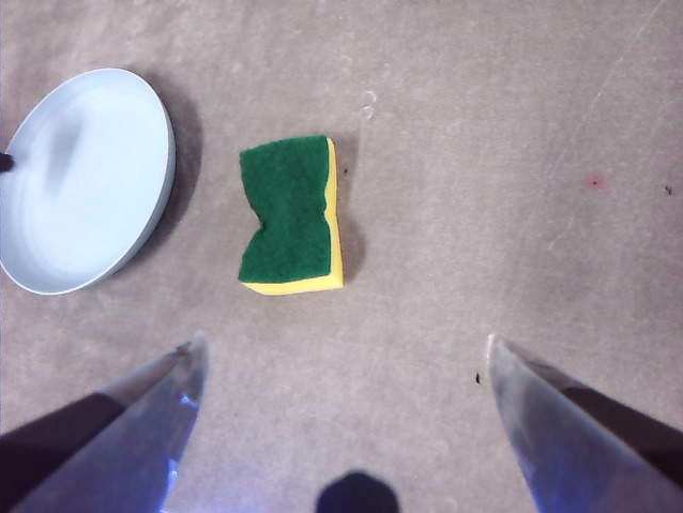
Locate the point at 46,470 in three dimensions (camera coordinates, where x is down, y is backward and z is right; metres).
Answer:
(0.024, -0.054, -0.033)

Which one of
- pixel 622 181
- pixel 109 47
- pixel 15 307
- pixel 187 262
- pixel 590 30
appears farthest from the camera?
pixel 109 47

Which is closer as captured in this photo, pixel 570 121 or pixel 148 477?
pixel 148 477

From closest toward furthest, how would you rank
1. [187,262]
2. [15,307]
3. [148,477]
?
[148,477], [187,262], [15,307]

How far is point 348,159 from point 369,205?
4.0 cm

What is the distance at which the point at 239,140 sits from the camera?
38.7cm

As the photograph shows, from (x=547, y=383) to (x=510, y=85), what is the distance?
27.8cm

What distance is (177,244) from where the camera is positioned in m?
0.387

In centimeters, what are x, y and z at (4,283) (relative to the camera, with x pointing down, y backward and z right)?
(2.5, -45.4, -31.1)

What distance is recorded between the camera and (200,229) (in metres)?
0.382

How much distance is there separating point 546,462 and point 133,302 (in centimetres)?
37.4

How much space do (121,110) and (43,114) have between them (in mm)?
79

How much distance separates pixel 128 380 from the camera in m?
0.081

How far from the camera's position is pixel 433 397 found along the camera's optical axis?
0.289 m

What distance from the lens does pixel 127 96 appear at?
42.7 cm

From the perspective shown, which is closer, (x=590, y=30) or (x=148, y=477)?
(x=148, y=477)

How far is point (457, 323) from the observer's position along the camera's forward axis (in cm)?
29.3

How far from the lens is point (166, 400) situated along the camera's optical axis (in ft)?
0.279

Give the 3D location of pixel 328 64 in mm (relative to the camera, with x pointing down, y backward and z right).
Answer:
(-147, -371, -10)

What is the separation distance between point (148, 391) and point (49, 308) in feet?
1.350

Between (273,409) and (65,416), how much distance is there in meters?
0.272

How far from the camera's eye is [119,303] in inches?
15.58

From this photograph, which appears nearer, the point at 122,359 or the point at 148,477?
the point at 148,477
